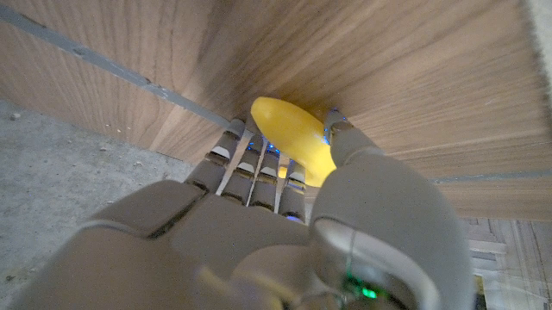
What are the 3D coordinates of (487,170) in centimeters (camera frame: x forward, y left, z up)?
(18.2, -19.7, -0.8)

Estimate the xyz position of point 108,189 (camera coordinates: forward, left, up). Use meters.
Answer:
(0.302, 0.270, -0.041)

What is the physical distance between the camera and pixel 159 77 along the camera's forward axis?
14.2 cm

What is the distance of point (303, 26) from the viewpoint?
0.285ft

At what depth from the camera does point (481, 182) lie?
211 millimetres

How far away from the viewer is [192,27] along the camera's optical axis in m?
0.098

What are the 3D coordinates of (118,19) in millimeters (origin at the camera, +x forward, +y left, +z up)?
(102, 85, 70)

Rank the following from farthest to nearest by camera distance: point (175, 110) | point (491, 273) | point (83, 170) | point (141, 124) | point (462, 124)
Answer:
point (491, 273) > point (83, 170) > point (141, 124) > point (175, 110) > point (462, 124)

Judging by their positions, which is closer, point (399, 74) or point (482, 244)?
point (399, 74)

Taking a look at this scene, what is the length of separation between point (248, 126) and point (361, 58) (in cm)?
11.4

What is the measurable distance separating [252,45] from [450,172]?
8.92 inches

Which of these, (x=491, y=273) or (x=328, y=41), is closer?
(x=328, y=41)

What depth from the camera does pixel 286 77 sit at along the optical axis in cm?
11.8

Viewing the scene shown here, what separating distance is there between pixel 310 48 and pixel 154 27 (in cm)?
8.3

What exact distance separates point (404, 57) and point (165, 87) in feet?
0.529

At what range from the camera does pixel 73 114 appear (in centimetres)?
24.4

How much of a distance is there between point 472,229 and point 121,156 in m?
0.665

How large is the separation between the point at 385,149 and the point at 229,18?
0.524 feet

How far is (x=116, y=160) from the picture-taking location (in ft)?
1.017

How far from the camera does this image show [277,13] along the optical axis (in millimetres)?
84

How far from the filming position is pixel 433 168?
0.197m

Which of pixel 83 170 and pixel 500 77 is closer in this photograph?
pixel 500 77

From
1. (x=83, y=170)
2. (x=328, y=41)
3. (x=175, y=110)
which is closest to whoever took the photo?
(x=328, y=41)
